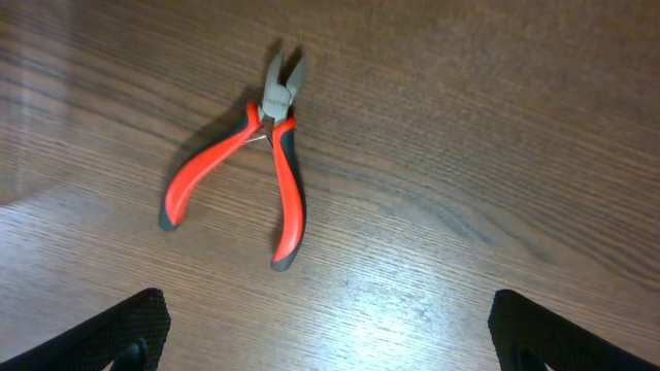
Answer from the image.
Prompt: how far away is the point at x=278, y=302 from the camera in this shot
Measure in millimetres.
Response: 201 mm or so.

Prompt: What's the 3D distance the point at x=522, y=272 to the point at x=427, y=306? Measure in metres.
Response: Close to 0.058 m.

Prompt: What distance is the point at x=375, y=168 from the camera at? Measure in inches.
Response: 6.9 in or so.

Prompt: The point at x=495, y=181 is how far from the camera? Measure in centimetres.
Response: 17.6 cm or so.

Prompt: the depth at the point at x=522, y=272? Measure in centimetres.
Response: Maybe 19.3 cm.

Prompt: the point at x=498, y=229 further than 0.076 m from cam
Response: yep

